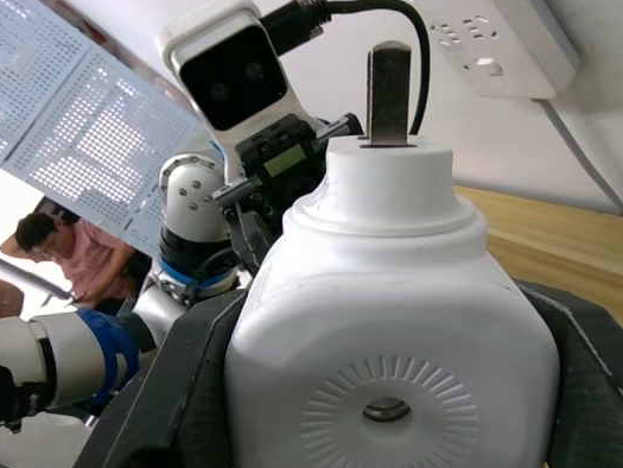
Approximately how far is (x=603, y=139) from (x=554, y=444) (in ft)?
1.202

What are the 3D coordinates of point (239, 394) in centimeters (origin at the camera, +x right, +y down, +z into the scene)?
(-1.2, 2.6, 7.5)

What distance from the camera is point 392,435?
7.8 centimetres

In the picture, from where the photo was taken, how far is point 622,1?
254 mm

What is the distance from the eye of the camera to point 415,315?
68mm

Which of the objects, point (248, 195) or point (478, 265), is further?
point (248, 195)

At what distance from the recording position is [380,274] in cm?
7.1

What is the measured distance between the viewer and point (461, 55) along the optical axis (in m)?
0.343

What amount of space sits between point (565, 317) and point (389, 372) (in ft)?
0.105

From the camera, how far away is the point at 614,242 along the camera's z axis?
39.8cm

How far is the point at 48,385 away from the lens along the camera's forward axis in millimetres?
317

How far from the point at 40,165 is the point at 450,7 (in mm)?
1053

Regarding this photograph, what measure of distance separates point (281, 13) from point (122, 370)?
0.930ft

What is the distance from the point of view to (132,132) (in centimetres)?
110.7

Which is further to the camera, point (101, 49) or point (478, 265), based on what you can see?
point (101, 49)

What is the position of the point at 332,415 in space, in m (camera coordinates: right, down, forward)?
(0.004, 0.030, 0.075)

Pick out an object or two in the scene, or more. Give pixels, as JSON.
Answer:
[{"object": "person", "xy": [52, 254]}]

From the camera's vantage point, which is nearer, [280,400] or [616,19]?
[280,400]
